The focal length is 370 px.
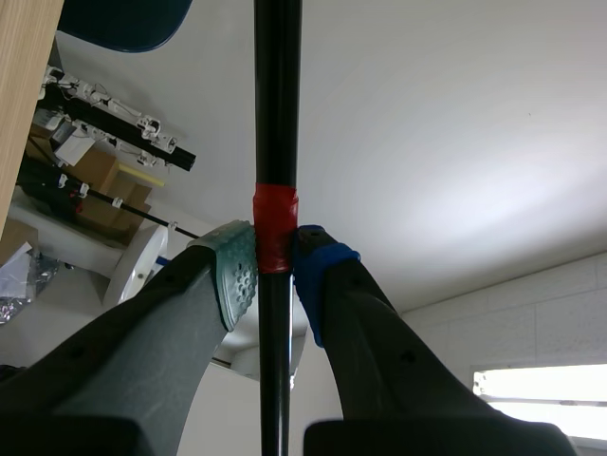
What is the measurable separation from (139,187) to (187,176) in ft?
1.530

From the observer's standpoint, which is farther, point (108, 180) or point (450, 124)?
point (108, 180)

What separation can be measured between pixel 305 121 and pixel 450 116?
54.7cm

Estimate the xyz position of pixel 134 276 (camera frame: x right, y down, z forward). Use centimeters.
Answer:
(-94.0, 27.4, 198.1)

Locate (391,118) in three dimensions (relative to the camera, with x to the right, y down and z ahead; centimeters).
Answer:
(30.1, -39.4, 135.7)

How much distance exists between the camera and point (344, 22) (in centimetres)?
110.2

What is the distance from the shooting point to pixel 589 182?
4.404ft

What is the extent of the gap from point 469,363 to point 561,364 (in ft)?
1.869

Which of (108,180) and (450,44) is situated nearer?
(450,44)

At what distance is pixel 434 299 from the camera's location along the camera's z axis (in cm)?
257.2

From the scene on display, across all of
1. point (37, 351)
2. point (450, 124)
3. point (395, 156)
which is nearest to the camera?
point (450, 124)

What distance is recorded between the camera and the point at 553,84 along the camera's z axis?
1076 mm

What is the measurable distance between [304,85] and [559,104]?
82.5cm

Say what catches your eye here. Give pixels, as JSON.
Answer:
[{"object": "rod", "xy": [277, 114]}]

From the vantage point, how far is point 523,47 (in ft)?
3.334

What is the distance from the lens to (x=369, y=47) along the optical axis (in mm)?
1150

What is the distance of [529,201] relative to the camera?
1.513 meters

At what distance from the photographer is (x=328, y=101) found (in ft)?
4.510
